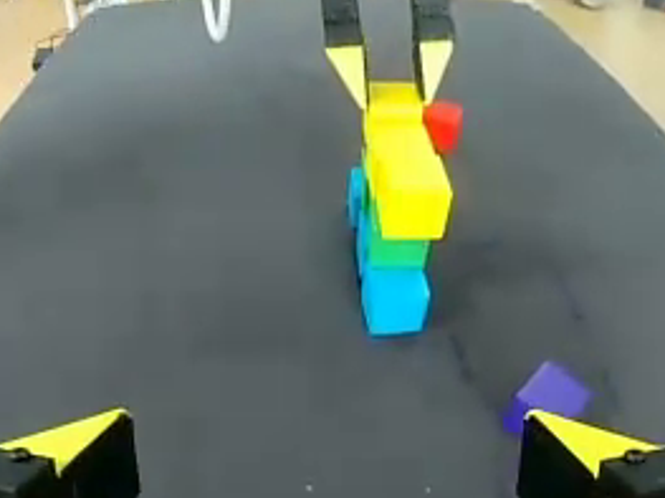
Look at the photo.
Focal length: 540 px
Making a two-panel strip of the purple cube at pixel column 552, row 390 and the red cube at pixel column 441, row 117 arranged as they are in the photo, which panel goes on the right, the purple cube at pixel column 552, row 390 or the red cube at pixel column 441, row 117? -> the purple cube
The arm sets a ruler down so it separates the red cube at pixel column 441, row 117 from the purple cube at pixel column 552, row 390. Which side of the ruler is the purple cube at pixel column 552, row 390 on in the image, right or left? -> right
